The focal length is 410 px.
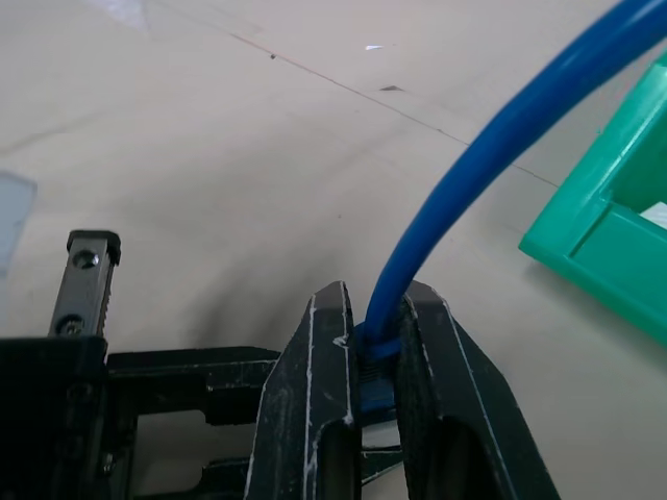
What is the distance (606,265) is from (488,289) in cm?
3.7

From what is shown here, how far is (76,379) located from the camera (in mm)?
93

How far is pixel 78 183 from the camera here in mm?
192

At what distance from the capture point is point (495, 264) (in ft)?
0.507

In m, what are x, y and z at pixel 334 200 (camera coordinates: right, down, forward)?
(0.003, -0.021, 0.179)

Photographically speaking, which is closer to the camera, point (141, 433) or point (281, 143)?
point (141, 433)

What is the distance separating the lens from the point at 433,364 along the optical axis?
65 millimetres

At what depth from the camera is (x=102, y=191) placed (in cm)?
18.8

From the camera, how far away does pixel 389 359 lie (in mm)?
81

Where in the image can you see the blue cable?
(469, 168)

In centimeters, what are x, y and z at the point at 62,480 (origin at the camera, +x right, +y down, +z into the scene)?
(-5.7, 4.9, 8.6)

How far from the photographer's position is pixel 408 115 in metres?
0.210

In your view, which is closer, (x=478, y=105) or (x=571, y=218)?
(x=571, y=218)

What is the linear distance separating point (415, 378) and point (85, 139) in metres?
0.215

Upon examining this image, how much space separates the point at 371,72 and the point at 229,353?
186mm

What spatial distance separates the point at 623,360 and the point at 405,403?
10.1 centimetres

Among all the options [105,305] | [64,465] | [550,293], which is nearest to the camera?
[64,465]

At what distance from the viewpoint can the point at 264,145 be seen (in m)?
0.202
